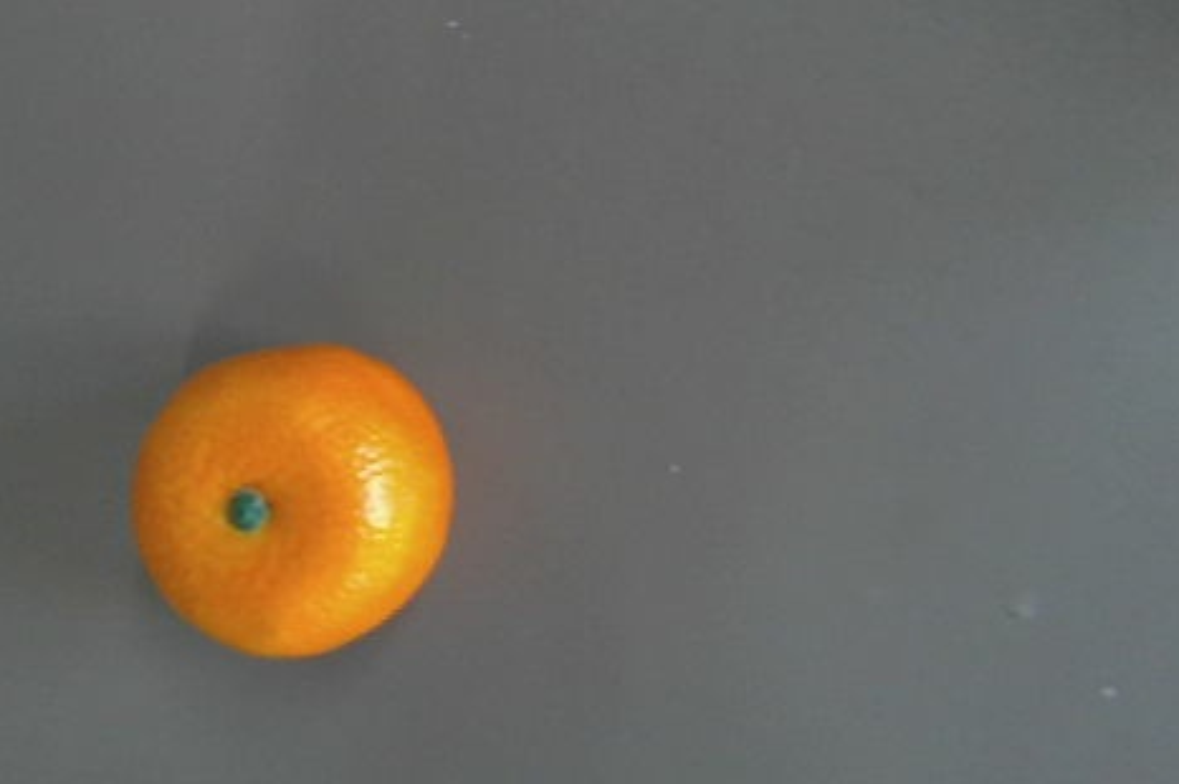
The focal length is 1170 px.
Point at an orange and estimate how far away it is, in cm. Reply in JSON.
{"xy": [294, 502], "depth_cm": 25.4}
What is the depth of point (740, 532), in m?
0.294
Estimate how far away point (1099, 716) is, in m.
0.284
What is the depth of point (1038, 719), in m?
0.286
